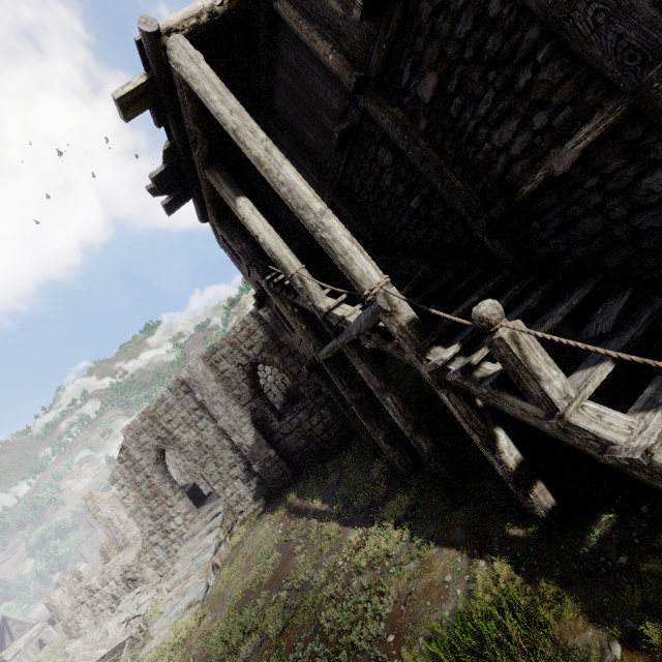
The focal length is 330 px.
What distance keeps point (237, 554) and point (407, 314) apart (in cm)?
1352

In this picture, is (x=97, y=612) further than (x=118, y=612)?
Yes

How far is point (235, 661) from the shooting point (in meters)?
7.09

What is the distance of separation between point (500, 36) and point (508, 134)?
0.99m

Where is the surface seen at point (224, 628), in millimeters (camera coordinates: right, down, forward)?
(-3086, 8654, 9633)

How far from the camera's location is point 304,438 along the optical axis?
51.2 ft

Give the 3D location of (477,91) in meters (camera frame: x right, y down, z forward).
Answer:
(1.82, -2.98, 4.12)

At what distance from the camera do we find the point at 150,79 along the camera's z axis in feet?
18.4

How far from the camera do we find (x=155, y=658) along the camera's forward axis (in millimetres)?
10328

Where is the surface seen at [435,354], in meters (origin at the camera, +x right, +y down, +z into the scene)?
(1.41, 0.31, 4.45)

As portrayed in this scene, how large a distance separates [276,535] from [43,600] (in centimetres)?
1565

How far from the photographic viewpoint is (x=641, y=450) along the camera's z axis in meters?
2.51

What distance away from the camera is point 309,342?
900 centimetres

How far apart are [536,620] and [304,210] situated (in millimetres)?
5447

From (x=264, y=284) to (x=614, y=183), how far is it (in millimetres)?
7498

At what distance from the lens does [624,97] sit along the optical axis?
304 centimetres

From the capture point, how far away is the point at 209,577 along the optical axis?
41.9ft

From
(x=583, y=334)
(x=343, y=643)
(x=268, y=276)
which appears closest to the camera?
(x=583, y=334)

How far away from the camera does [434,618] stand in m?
4.50

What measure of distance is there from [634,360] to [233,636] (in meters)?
12.0

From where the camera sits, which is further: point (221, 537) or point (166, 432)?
point (166, 432)

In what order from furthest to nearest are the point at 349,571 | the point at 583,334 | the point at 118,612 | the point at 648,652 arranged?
1. the point at 118,612
2. the point at 349,571
3. the point at 583,334
4. the point at 648,652

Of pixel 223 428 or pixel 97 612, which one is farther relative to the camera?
pixel 97 612
